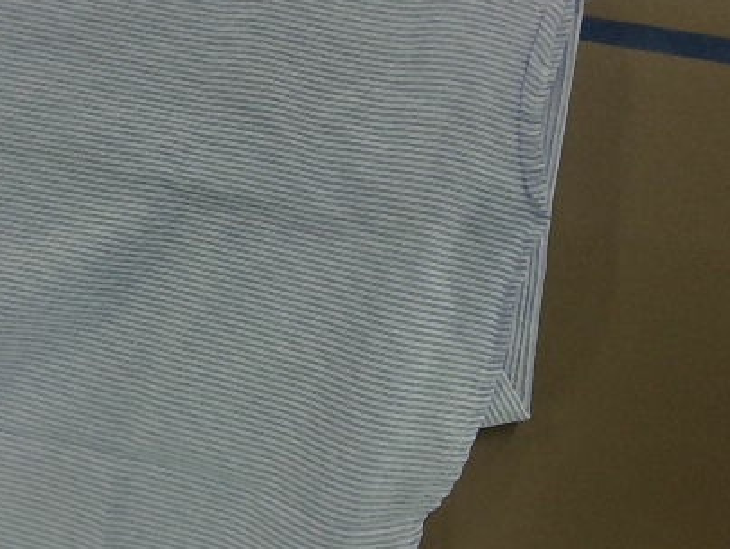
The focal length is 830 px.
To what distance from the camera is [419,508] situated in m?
0.311

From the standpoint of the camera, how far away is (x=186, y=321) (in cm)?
30.9

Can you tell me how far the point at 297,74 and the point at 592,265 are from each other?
0.133m

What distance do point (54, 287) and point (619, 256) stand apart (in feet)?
0.700

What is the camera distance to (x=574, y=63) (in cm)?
32.4

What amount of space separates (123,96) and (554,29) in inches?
6.48

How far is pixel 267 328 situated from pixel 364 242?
4.8cm

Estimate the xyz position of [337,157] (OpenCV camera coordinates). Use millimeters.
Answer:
(-10, -43, 303)

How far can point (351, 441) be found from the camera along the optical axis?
0.308 meters

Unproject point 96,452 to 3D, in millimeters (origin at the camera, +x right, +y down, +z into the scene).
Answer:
(-101, 67, 309)

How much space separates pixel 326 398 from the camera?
31.0cm

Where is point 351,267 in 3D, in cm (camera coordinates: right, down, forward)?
(-0.5, -0.3, 30.9)

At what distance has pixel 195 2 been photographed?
310mm

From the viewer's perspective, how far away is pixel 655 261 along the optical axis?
0.325 meters

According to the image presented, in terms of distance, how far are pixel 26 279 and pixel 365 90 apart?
0.474ft

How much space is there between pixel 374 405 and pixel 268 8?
154 mm

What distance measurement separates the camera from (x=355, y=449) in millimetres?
307

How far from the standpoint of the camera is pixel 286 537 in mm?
307
